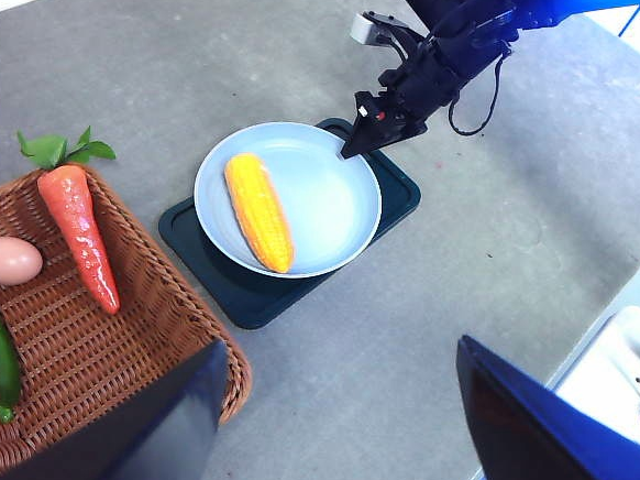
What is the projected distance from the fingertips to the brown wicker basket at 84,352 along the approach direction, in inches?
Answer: 10.8 in
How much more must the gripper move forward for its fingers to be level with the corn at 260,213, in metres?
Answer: 0.386 m
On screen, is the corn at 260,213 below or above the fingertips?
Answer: above
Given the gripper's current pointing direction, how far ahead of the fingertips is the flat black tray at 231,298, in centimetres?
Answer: 34.0 cm
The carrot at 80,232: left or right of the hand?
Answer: left
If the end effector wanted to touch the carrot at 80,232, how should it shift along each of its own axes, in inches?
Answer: 9.4 in left; 3.5 in down; 12.6 in forward
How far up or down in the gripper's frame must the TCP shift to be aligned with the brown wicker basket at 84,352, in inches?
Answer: 7.3 in down
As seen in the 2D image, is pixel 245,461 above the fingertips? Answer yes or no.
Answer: no
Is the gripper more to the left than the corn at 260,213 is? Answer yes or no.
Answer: no
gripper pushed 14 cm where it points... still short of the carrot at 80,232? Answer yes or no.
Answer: yes
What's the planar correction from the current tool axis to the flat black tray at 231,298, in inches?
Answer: 4.5 in left; 6.6 in down
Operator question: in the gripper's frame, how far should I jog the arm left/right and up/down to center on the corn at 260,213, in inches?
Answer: 3.5 in left; 3.6 in down
